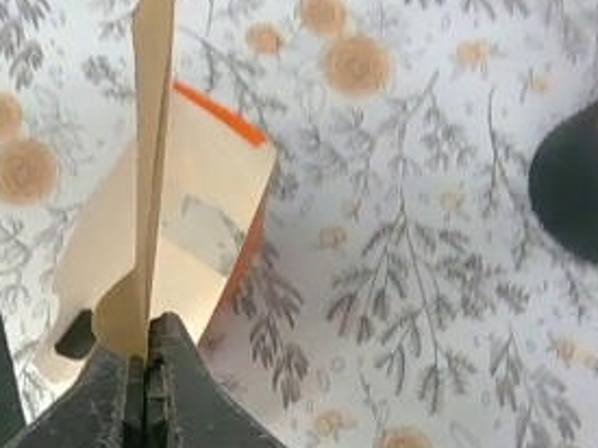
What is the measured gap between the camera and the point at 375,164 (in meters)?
0.489

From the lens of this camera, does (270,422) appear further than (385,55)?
No

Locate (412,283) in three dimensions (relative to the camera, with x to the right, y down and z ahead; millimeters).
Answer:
(58, 32, 466)

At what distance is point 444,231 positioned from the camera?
0.478 m

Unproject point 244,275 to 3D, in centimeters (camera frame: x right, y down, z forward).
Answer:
(-3.0, 2.7, 45.7)

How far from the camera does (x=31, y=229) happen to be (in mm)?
458

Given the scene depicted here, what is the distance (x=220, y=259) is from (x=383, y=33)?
233mm

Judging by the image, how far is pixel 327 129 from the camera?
1.621 ft

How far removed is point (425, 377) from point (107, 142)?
0.215 m

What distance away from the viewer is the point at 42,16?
0.506 m

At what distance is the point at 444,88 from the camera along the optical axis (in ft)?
1.670

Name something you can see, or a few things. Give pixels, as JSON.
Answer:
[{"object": "filter", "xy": [157, 75]}, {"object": "box", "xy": [170, 229]}]

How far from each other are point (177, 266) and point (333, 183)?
0.530 ft

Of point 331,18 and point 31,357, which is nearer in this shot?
point 31,357

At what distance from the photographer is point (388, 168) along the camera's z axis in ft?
1.602

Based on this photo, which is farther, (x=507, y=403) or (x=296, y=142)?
(x=296, y=142)

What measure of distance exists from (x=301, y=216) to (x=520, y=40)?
17.1 centimetres

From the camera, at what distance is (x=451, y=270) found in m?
0.471
